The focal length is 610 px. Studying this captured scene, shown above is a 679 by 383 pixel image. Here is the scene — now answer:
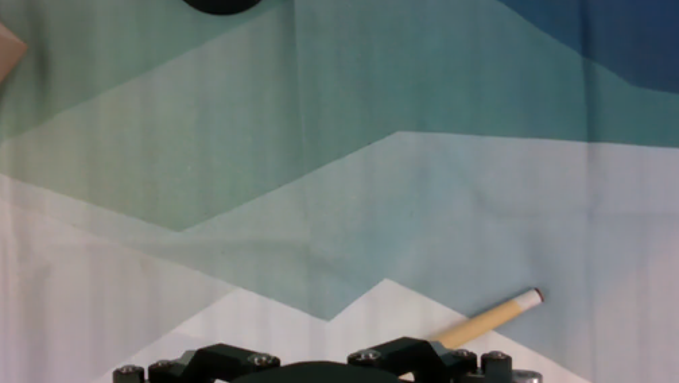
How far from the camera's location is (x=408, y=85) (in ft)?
1.46

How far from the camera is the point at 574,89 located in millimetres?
451

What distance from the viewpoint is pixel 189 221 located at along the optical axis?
1.443ft

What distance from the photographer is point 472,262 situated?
1.475 ft

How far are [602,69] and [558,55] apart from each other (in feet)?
0.11

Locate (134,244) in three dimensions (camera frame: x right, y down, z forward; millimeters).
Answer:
(-149, 39, 438)

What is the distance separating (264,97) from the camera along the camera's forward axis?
1.446ft

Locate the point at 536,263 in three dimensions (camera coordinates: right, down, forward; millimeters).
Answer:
(144, 53, 452)

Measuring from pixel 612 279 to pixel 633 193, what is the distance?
6.5 centimetres

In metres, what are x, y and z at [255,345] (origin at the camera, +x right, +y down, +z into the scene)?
(-0.062, 0.113, 0.444)

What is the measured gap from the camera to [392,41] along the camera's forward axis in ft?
1.46

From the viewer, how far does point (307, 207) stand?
17.46 inches

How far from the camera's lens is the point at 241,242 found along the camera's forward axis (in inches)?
17.39

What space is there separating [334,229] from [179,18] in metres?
0.19

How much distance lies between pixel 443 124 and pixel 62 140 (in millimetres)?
277

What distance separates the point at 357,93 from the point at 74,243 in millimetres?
232

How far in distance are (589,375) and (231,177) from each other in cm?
30.0

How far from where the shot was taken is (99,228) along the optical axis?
0.44 meters
